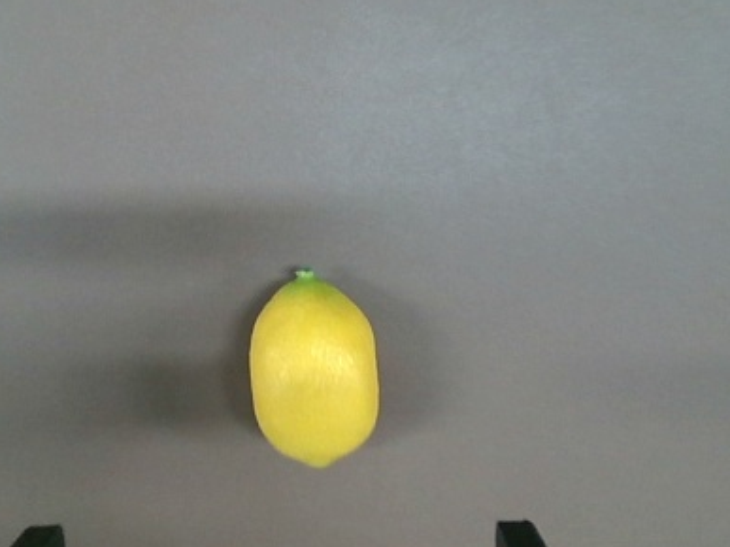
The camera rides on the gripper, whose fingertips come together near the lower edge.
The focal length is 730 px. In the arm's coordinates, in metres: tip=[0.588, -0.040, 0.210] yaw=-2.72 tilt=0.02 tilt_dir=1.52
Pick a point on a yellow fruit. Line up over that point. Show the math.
Yellow fruit: pixel (315, 391)
Where the gripper would land: (306, 357)
Gap right in the image ≈ 0.003 m
Gap up in the image ≈ -0.015 m
Image right, in the arm's axes = (cos(yaw), sin(yaw)) = (cos(-2.72), sin(-2.72)) = (-0.912, -0.409)
Image up, in the arm's axes = (-sin(yaw), cos(yaw)) = (0.409, -0.912)
Move = gap right × image right + gap up × image up = 0.003 × (-0.912, -0.409) + (-0.015) × (0.409, -0.912) = (-0.009, 0.012) m
Target = tip + move = (0.588, -0.040) + (-0.009, 0.012) = (0.579, -0.028) m
Length of the move = √((-0.009)² + 0.012²) = 0.015 m
Lined up before the move (within 0.02 m)? 0.015 < 0.02, so yes
